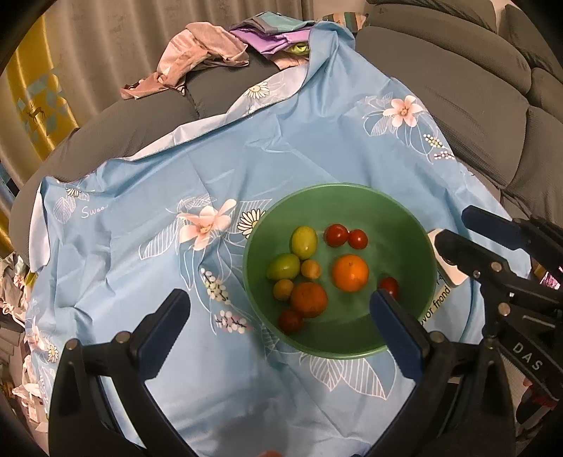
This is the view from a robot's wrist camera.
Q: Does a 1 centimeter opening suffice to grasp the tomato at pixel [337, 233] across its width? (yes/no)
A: No
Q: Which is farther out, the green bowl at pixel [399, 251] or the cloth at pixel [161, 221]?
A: The cloth
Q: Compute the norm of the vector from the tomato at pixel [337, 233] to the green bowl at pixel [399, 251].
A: 8.9 centimeters
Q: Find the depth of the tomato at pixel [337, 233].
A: 28.5 centimeters
